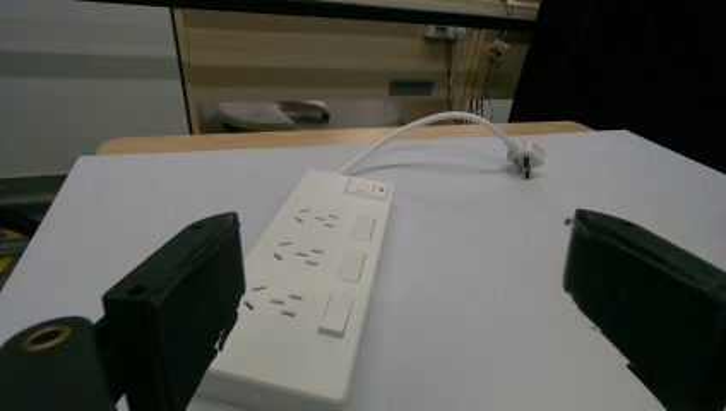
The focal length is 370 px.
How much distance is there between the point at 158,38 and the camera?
1.159m

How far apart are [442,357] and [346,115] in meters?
1.907

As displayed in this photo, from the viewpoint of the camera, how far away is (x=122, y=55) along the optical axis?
114.9 cm

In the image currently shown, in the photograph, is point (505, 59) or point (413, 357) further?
point (505, 59)

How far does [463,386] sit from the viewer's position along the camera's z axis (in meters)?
0.211

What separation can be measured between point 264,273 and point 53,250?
16.1 centimetres

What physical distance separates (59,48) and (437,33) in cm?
128.0

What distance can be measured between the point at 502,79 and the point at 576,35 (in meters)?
0.417

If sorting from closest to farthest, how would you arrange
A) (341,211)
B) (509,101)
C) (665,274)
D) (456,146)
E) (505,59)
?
(665,274)
(341,211)
(456,146)
(505,59)
(509,101)

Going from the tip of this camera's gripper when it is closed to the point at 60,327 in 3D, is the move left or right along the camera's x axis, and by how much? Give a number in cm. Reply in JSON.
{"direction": "left", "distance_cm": 5.7}

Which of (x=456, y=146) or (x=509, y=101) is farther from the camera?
(x=509, y=101)

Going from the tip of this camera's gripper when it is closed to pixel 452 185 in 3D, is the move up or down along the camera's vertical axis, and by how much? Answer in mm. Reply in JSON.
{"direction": "up", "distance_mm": 30}

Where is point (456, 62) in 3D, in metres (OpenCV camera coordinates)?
(0.396, -0.612, 1.581)

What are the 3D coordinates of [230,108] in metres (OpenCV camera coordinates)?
(-0.637, -0.465, 1.775)

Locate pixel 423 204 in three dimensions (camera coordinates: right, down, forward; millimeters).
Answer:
(60, -1, 370)

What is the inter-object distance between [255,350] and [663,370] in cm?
16.9

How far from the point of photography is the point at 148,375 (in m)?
0.061

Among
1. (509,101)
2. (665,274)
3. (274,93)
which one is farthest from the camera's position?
(509,101)

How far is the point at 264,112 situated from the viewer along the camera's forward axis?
5.882ft

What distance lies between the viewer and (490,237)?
336mm

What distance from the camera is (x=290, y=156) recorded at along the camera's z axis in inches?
16.66

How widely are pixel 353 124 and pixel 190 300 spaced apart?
2.065 metres

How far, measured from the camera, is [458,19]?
1182mm

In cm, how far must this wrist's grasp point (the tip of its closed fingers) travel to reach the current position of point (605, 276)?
5.5

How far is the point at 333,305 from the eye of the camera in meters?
0.217

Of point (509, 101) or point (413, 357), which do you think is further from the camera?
point (509, 101)

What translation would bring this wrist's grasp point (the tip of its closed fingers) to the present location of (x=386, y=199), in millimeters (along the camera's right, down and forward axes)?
(10, -13, 210)
